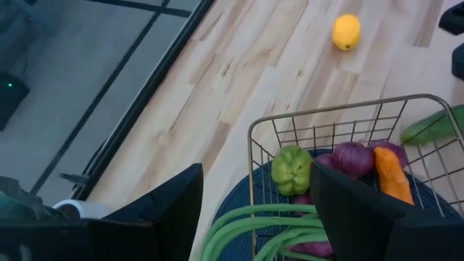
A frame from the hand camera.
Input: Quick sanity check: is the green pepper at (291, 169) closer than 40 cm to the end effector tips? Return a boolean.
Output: true
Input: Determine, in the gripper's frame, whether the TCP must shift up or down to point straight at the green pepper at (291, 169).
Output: down
